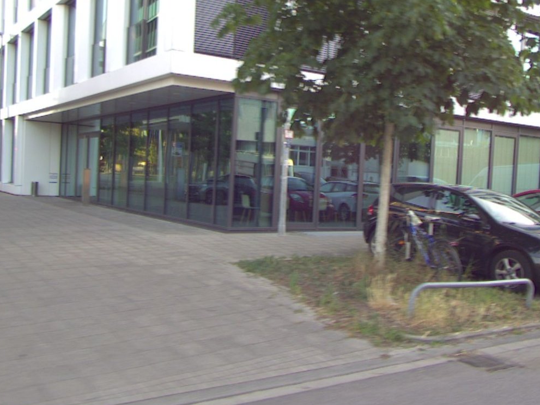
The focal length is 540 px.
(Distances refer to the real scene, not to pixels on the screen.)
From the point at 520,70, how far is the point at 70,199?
53.9 feet

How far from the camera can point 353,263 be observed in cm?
778

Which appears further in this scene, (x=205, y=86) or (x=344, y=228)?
(x=344, y=228)

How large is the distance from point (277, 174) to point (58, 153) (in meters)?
13.9

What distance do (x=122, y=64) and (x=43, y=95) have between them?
706cm

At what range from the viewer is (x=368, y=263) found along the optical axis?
728cm

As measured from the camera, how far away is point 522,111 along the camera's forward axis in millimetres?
6843

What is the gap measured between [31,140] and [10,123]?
297 cm

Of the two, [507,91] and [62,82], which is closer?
[507,91]

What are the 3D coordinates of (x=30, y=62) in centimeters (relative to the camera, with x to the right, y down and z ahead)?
(-1033, -577, 2249)

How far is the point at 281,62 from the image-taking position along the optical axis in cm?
644

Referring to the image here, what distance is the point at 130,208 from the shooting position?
16.5 m

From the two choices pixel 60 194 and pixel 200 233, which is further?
pixel 60 194

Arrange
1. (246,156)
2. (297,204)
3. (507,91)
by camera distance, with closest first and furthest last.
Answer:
(507,91) → (297,204) → (246,156)

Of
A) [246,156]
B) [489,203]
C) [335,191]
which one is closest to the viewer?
[489,203]

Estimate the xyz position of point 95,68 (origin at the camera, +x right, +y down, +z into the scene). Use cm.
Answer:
(-540, -398, 1625)

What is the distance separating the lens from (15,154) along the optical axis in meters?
22.4

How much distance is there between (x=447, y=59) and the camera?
590 cm

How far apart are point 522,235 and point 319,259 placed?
3.05 meters

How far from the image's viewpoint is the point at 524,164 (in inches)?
965

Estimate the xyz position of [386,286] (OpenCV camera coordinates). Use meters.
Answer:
(1.44, 1.00, 6.80)

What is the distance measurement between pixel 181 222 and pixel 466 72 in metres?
8.78

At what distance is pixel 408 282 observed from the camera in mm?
7151
